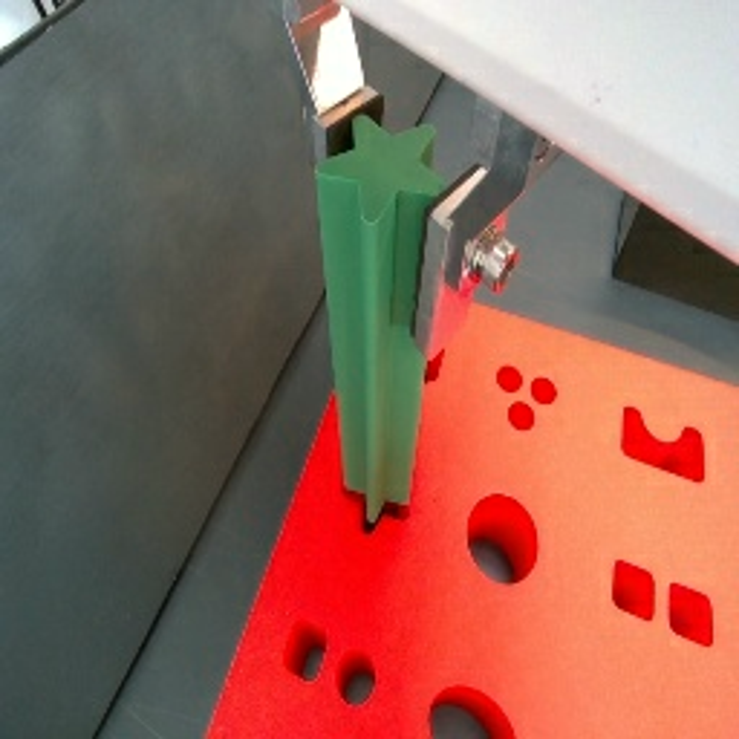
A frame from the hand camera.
Seen from the camera, the spot at (x=79, y=529) lies at a depth of 24.1 cm.
The actual distance between the spot at (x=189, y=512) and the spot at (x=489, y=500) is close to 18.0 cm.
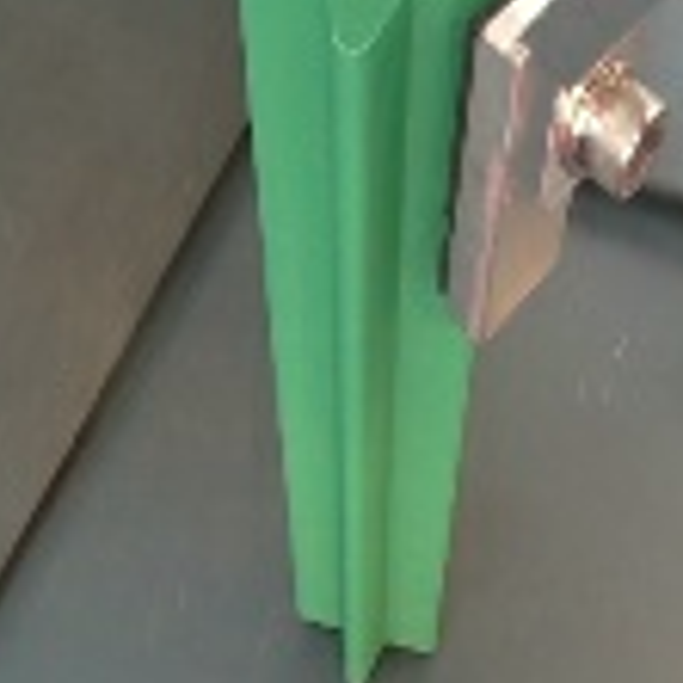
Seen from the camera, the spot at (x=366, y=661) lies at a depth of 22.5 cm.
The actual distance between the spot at (x=673, y=175) and the spot at (x=52, y=421) is close to 19.0 cm.
